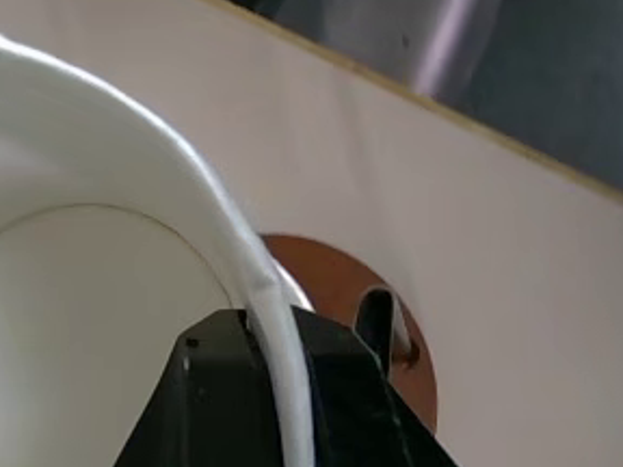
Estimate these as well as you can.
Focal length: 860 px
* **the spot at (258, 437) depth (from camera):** 6 centimeters
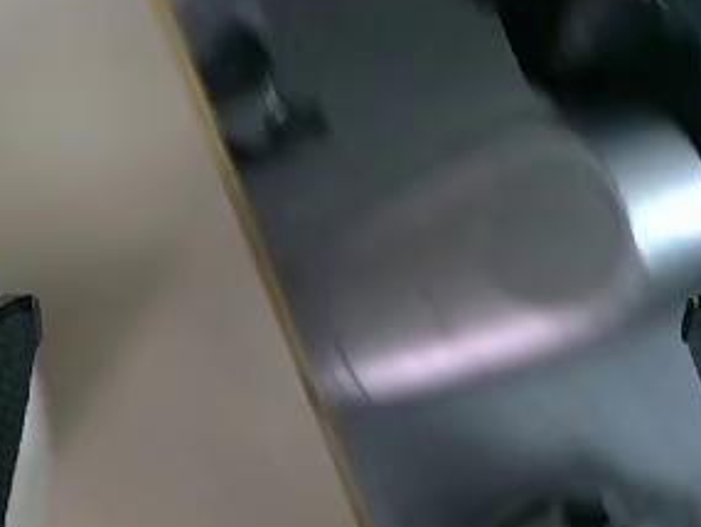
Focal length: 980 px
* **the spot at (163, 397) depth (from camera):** 22 centimeters
